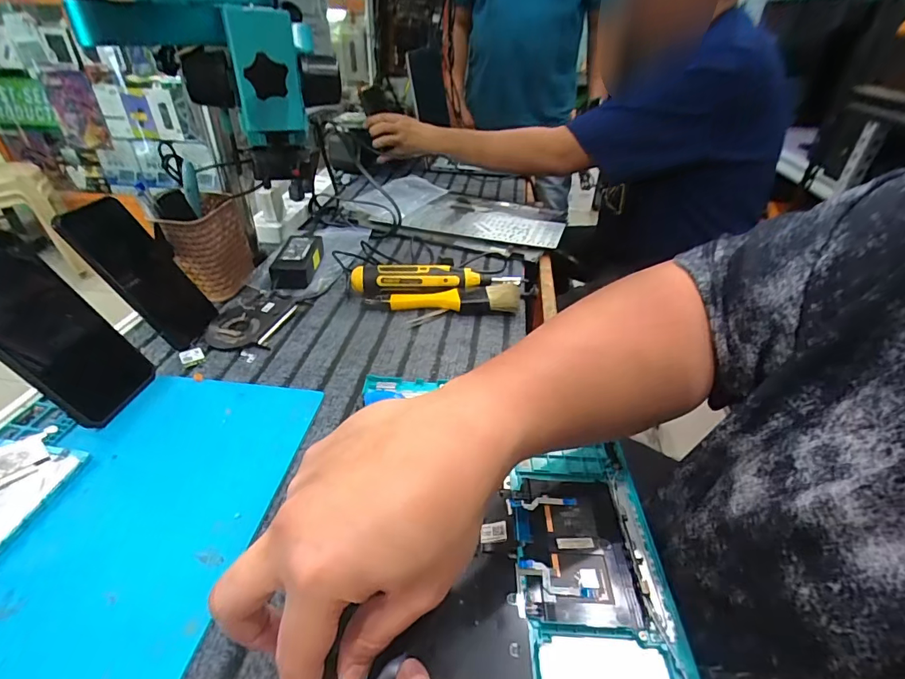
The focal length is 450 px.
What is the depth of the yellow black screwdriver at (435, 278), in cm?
56.9
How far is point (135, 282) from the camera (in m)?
0.46
